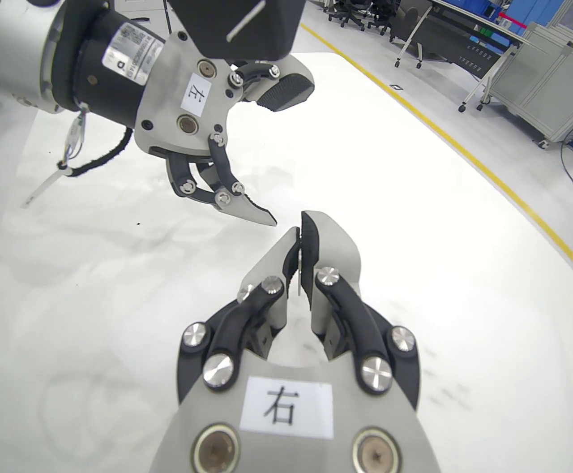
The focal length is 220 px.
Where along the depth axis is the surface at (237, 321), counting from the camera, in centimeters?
approx. 7.4 centimeters

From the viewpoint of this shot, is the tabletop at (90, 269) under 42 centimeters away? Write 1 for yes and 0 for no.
1

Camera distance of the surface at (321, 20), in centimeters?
approx. 342.8 centimeters

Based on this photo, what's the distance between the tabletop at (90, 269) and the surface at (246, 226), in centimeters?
approx. 14.7 centimeters

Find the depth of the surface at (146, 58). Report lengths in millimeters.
approx. 118 millimeters

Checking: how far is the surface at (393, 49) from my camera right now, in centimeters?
approx. 290.3 centimeters

